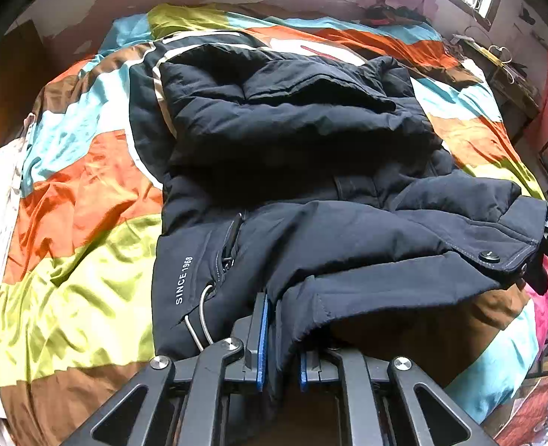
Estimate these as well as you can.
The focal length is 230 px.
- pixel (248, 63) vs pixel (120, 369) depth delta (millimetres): 150
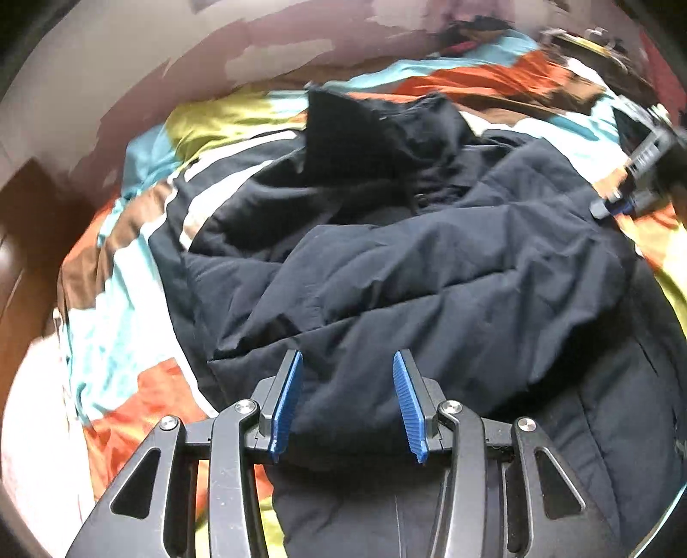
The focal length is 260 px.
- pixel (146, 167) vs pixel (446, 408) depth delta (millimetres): 401
